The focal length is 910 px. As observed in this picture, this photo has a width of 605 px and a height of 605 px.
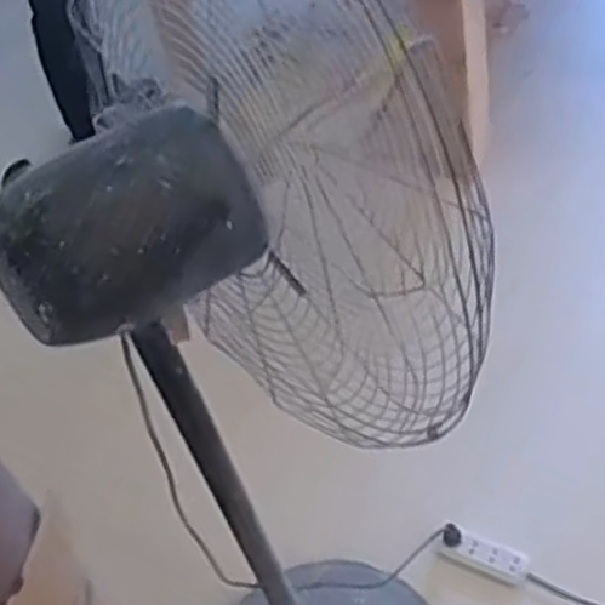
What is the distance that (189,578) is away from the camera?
4.901 ft

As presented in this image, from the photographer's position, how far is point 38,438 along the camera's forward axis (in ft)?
6.489

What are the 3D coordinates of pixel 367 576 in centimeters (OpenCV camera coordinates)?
(10.8, 44.9, 150.6)

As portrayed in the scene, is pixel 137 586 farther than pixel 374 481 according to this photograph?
No

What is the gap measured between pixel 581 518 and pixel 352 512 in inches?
15.85

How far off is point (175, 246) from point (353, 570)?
993mm

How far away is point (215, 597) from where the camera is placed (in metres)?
1.521

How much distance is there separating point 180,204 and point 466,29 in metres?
1.441

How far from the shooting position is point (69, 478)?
195.0 centimetres

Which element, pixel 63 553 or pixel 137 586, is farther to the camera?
pixel 137 586

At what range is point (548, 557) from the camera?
1533 millimetres

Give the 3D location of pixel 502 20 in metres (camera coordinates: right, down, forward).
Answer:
(0.596, -0.843, 2.654)

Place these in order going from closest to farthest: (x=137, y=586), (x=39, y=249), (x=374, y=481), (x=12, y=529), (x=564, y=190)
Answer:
(x=39, y=249), (x=12, y=529), (x=137, y=586), (x=374, y=481), (x=564, y=190)

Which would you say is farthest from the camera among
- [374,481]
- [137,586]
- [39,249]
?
[374,481]

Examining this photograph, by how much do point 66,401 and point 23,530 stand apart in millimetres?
995

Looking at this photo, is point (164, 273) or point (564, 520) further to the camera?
point (564, 520)

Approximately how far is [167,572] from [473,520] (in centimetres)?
52.8

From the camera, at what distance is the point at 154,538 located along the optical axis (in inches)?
57.55

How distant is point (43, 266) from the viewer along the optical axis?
653mm

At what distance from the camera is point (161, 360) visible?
90.1 cm

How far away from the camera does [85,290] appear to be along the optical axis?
651 millimetres

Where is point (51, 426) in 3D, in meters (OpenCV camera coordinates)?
(-0.527, 0.260, 1.972)

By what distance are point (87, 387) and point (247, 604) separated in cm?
66.3
